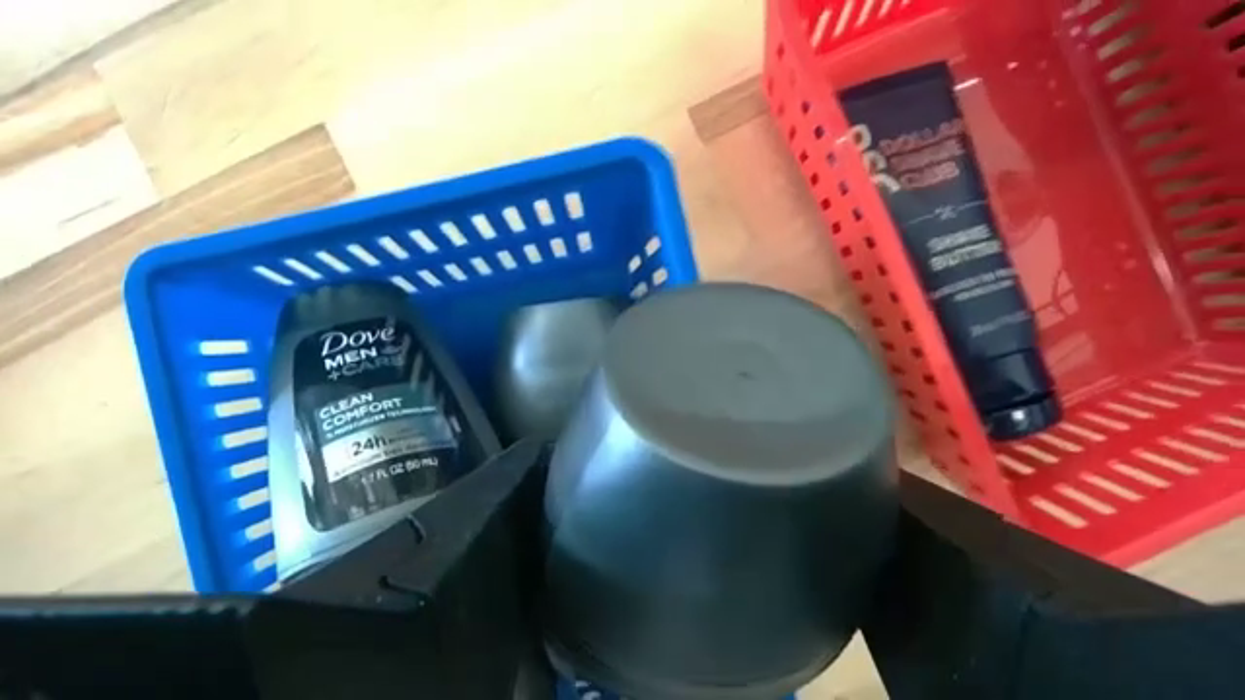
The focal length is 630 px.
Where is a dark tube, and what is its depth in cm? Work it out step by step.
Location: (909, 133)
Opposite edges: (891, 74), (1015, 439)
Apparent span = sqrt((1015 - 891)**2 + (439 - 74)**2) = 385 px
Actual span ~ 10.3 cm
Depth = focal length * actual span / apparent span = 630 * 10.3 / 385 = 16.9 cm
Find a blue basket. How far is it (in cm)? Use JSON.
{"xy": [559, 226], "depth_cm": 15.1}
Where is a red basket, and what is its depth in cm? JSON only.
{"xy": [1100, 84], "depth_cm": 17.6}
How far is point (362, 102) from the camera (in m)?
0.180
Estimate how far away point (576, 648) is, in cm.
8.0
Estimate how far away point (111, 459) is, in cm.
18.1
